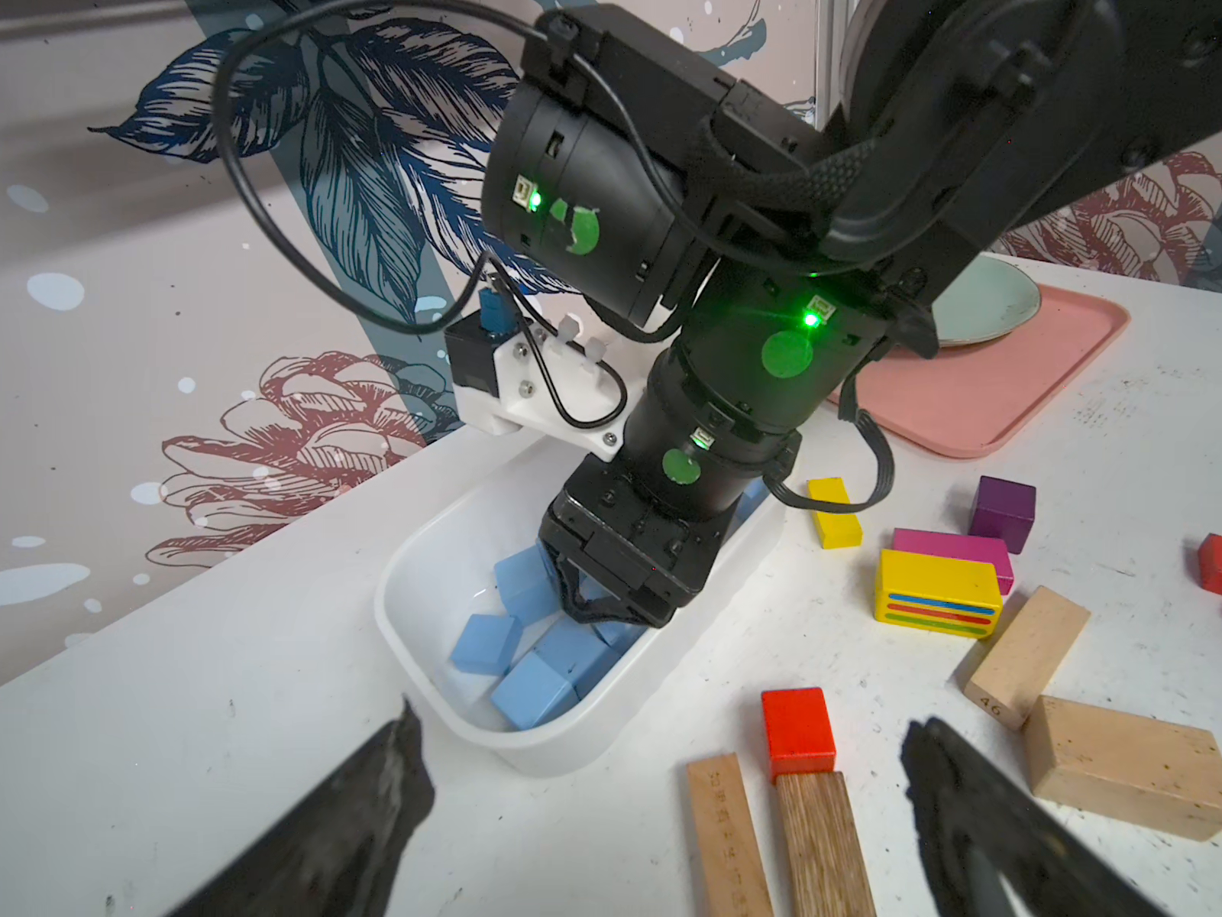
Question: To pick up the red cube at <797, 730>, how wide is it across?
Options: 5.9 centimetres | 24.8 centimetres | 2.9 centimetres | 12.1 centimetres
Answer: 2.9 centimetres

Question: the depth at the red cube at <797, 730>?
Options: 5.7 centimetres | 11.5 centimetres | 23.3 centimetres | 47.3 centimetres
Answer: 23.3 centimetres

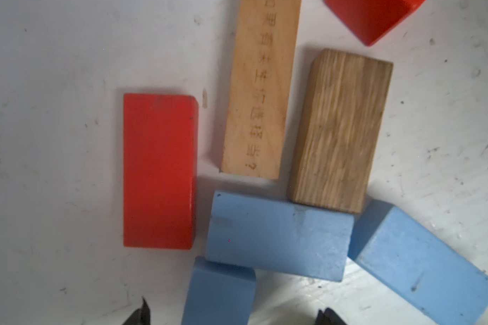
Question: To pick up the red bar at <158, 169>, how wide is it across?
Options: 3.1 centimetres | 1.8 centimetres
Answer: 3.1 centimetres

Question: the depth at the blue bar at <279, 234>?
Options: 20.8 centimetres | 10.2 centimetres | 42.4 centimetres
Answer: 10.2 centimetres

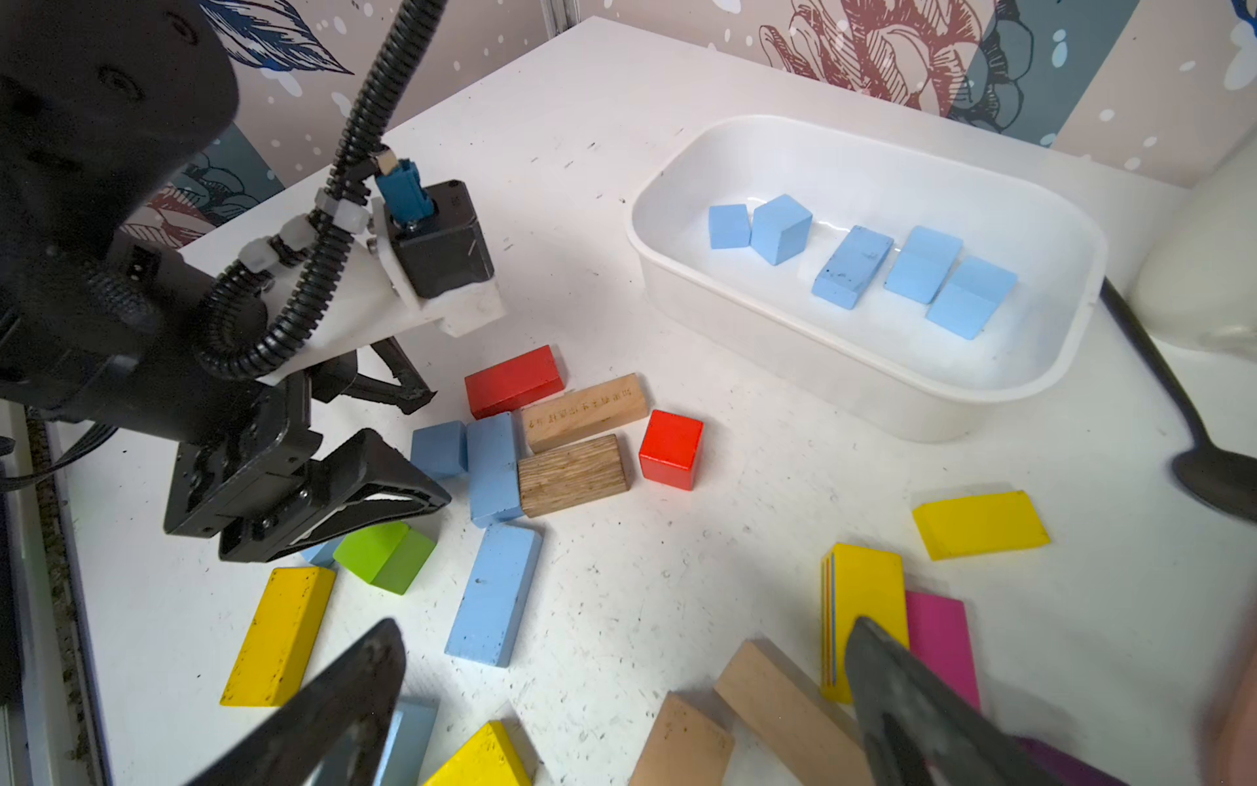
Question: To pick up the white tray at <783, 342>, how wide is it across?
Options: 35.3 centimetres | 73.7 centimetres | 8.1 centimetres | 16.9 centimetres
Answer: 16.9 centimetres

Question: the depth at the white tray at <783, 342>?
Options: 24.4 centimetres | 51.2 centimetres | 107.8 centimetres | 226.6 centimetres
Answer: 24.4 centimetres

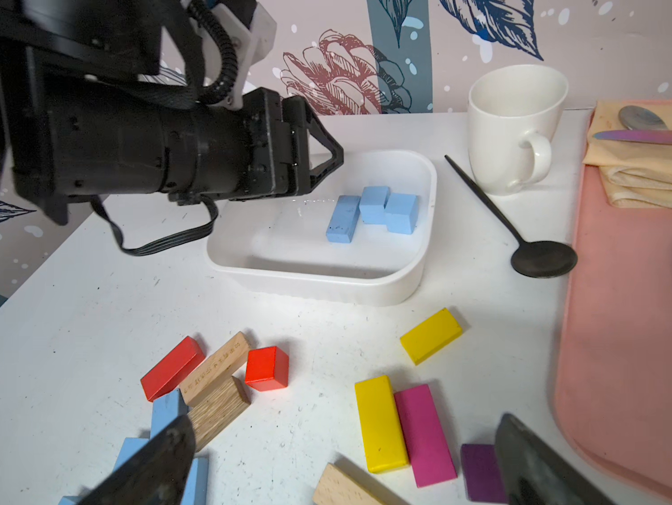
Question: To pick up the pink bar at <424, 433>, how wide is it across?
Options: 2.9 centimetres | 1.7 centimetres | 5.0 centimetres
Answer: 2.9 centimetres

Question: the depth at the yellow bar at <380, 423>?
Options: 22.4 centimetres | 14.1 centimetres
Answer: 22.4 centimetres

